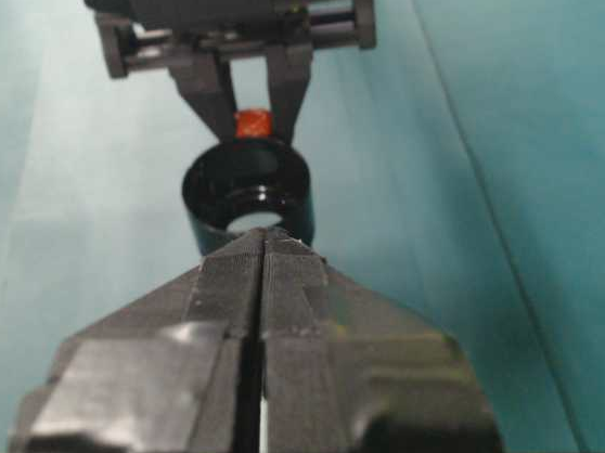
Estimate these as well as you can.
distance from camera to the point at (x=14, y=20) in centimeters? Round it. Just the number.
70

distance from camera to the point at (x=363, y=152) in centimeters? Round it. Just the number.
52

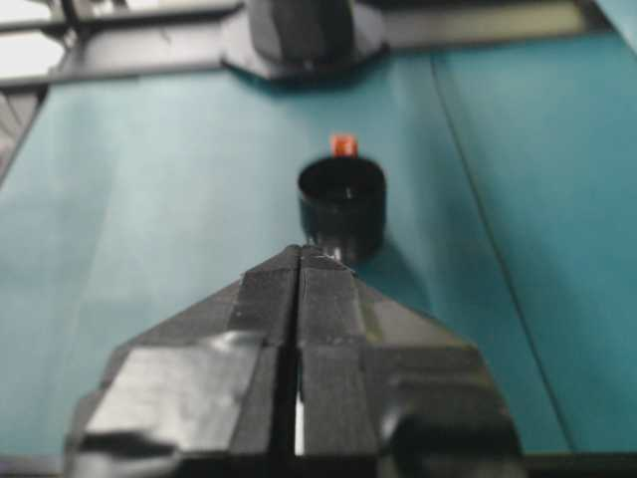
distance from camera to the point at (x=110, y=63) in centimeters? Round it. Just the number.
84

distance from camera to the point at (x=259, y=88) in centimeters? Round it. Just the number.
77

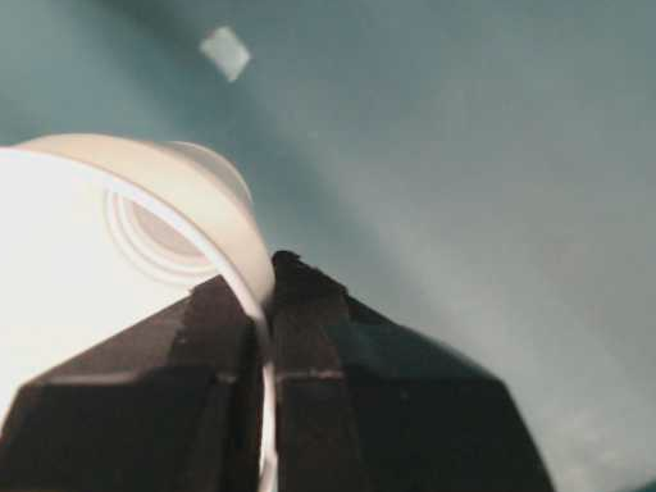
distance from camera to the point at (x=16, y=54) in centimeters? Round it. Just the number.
31

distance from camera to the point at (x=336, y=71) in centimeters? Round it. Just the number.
30

